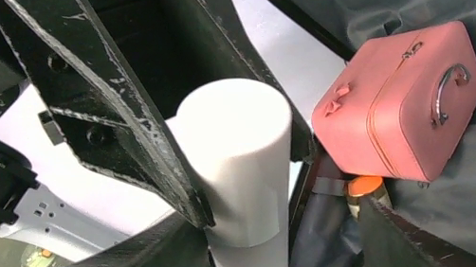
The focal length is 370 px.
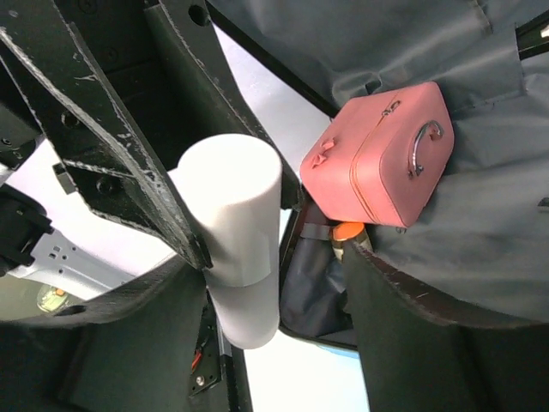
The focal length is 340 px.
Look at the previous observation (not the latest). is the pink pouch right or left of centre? right
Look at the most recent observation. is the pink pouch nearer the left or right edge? right
